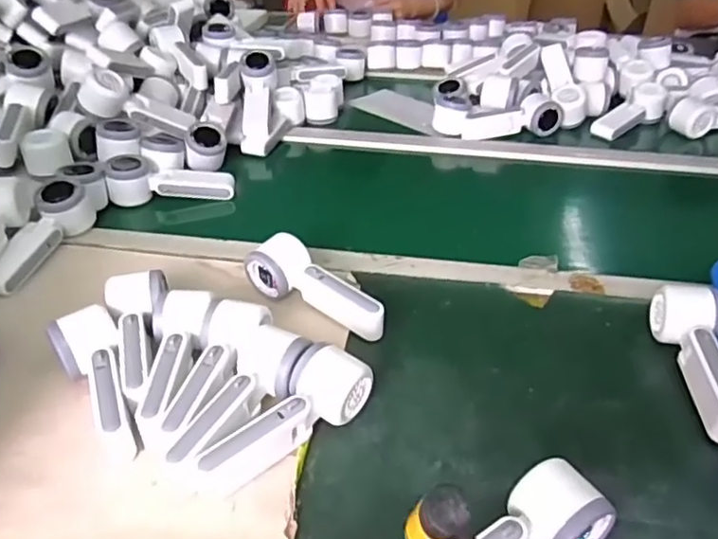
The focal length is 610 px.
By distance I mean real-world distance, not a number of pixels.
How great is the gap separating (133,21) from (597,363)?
0.95 meters

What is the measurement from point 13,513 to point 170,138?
576mm

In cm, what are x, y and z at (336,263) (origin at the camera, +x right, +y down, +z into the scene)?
(-2.6, -0.7, 73.2)

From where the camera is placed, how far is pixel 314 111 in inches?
42.11

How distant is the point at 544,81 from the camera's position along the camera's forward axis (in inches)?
43.53

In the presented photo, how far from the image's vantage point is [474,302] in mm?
668

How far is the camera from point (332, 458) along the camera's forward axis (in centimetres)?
51.5

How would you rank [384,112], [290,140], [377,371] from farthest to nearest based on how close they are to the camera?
[384,112] > [290,140] > [377,371]

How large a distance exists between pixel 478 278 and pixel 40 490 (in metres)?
0.48

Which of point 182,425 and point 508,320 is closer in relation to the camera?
point 182,425

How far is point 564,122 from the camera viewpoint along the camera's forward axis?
1.04 m

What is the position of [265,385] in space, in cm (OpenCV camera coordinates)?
(-8.3, 10.3, 54.6)

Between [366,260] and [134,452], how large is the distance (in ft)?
1.12

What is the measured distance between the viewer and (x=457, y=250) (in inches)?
74.74

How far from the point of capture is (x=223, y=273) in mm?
712

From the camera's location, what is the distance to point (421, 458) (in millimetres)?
516

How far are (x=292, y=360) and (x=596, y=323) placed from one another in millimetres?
329

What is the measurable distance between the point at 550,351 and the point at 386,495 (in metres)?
0.23

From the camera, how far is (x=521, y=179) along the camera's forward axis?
1.82 meters

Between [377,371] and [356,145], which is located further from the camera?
[356,145]

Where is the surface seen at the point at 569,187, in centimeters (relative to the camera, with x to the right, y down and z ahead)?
(70.5, -27.6, 204.6)

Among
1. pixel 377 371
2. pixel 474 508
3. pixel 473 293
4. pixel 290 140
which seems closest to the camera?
pixel 474 508

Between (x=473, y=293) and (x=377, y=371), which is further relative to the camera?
(x=473, y=293)
